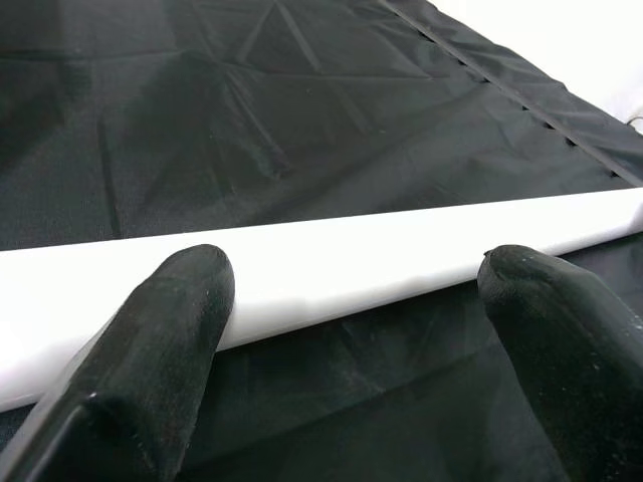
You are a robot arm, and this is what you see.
Question: What is the distance between the camera and point <617, 304>? Reply in plain English.
Answer: Approximately 2.6 inches.

Question: What is the distance between the camera and point <449, 388>? Reply in plain English.
Answer: Approximately 5.2 inches.

Question: What is the distance between the camera and point <19, 178>? Reply in plain English.
Answer: Approximately 5.8 inches.

Question: What is the distance between the camera and point <398, 383>? Reply in plain English.
Answer: Approximately 5.1 inches.

Question: What is the distance between the camera and point <560, 244>? Reply in plain English.
Answer: Approximately 7.2 inches.

Question: What is the distance between the camera and point <549, 206>? Reply in plain English.
Answer: Approximately 7.2 inches.

Question: So how far away from us is point <57, 37> in this picture? Reply in plain English.
Answer: The camera is 9.2 inches from point <57, 37>.

